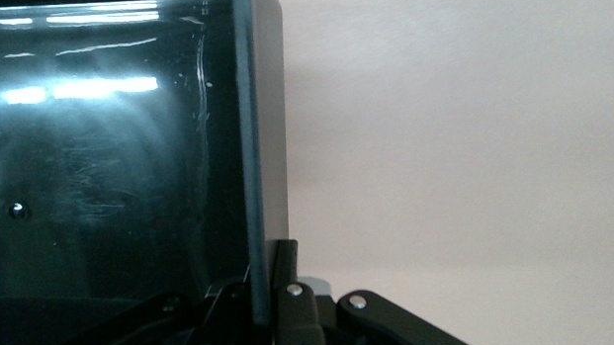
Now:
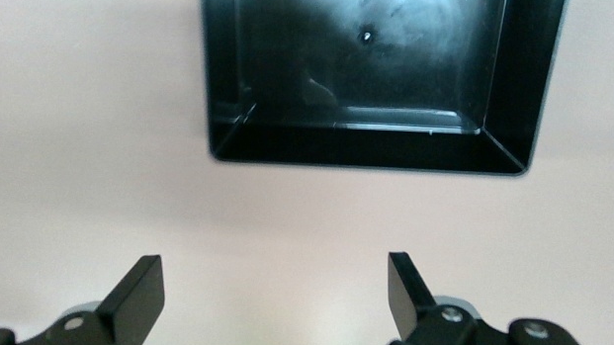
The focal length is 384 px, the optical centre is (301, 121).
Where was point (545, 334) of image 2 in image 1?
on the gripper
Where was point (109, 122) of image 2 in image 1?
hidden
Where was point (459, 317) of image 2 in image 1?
on the gripper
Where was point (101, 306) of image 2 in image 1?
on the gripper
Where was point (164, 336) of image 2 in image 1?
out of view
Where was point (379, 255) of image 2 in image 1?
out of view
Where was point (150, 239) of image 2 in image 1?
out of view
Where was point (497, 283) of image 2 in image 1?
out of view
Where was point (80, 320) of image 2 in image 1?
on the gripper
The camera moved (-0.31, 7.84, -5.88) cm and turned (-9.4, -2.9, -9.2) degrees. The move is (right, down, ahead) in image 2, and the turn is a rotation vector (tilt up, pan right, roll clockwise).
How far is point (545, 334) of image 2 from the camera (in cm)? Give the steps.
In image 1: it moves with the camera, so can't triangulate
Estimated depth ≈ 9.2 cm
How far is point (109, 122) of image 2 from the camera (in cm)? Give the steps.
In image 1: hidden, so can't triangulate
Estimated depth ≈ 50.6 cm
